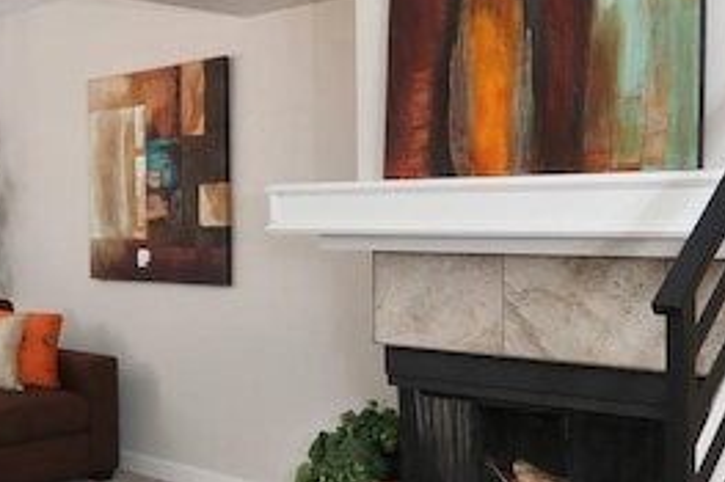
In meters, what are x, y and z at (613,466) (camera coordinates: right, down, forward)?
(0.67, 0.62, 3.12)

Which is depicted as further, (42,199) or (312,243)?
(42,199)

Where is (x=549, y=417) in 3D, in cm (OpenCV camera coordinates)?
(53, 51, 328)

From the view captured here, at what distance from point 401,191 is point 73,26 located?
3.01m

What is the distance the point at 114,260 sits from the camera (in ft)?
16.9

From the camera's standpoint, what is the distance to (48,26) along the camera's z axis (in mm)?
5473

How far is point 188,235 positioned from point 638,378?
2417 millimetres

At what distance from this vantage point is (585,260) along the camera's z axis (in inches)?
116

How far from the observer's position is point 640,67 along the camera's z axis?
273 cm

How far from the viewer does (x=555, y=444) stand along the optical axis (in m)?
3.29

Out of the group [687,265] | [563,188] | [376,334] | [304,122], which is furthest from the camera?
[304,122]

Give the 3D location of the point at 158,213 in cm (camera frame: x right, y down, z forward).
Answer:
(-93, -13, 493)

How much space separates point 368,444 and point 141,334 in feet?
5.46

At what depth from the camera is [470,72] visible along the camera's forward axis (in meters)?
3.05

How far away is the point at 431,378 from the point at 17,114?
329cm

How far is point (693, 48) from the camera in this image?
8.69 ft

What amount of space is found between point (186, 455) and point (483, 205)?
2639mm

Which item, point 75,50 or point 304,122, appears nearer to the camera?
point 304,122

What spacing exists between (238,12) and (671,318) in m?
2.92

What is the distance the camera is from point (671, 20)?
2688mm

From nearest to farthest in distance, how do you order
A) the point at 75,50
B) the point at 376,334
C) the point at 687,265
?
the point at 687,265
the point at 376,334
the point at 75,50

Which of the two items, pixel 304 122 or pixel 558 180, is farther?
pixel 304 122

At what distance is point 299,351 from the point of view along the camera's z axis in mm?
4416
